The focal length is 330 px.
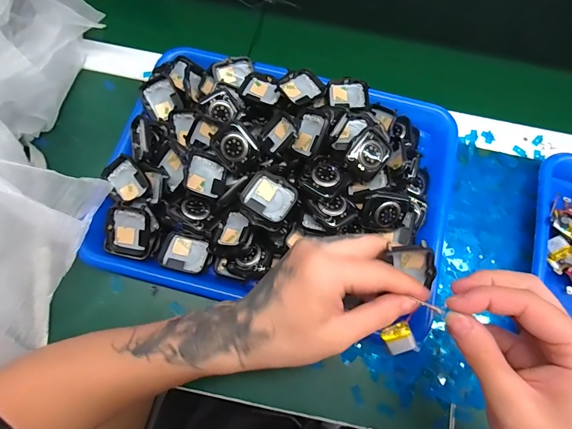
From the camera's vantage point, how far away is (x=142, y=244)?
315 millimetres

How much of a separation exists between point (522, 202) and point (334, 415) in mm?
293

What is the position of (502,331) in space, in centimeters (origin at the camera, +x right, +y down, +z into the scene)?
(15.7, 8.5, 23.1)

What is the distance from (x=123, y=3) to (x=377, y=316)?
1.717 ft

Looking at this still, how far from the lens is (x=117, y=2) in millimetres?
470

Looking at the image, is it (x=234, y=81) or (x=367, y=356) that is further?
(x=234, y=81)

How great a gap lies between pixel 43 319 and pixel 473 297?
35.7 cm

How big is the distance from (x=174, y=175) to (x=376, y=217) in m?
0.197

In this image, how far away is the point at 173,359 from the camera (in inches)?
8.85

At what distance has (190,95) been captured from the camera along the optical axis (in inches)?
13.40

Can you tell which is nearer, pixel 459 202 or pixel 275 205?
pixel 275 205

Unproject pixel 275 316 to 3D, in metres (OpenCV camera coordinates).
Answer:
(-0.006, 0.062, 0.204)

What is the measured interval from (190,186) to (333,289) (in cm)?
17.5

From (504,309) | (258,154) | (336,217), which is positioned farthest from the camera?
(258,154)

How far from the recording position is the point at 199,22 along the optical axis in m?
0.571

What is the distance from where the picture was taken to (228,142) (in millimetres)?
308

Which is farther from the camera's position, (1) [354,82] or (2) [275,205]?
(1) [354,82]

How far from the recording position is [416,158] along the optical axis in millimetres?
320

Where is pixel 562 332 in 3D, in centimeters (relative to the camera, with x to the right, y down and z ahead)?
(14.8, 6.3, 16.9)

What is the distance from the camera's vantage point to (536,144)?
361 mm

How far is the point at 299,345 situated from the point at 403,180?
0.632 feet

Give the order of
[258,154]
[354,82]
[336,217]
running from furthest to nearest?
[354,82], [258,154], [336,217]

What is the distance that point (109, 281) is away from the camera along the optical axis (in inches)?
12.92
